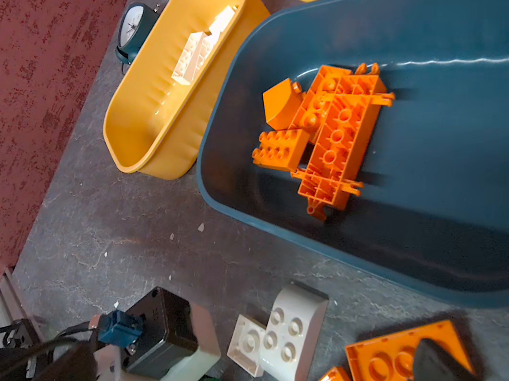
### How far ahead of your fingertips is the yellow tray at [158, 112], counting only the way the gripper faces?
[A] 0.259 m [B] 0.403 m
B

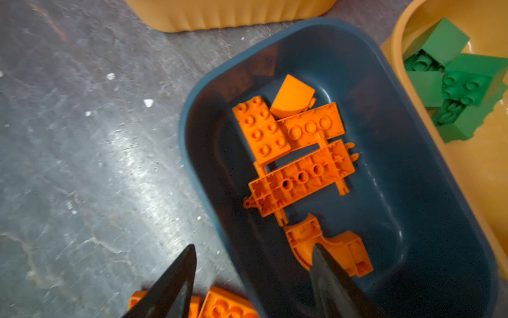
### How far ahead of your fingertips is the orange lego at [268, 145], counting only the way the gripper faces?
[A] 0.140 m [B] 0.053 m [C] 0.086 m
C

